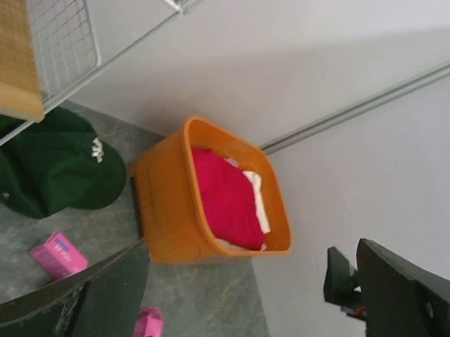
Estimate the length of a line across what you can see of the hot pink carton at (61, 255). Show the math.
Actual size ~ 4.9 cm
Endpoints: (47, 270), (72, 245)
Apparent size = sqrt((72 - 47)**2 + (270 - 245)**2) = 35 px
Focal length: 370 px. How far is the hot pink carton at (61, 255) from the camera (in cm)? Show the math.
Distance = focal length * actual size / apparent size = 370 * 4.9 / 35 = 51.8 cm
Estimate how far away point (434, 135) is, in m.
0.901
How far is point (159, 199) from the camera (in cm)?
66.3
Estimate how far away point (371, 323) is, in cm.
13.0
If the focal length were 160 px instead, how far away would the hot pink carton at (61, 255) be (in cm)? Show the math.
Distance = focal length * actual size / apparent size = 160 * 4.9 / 35 = 22.4 cm
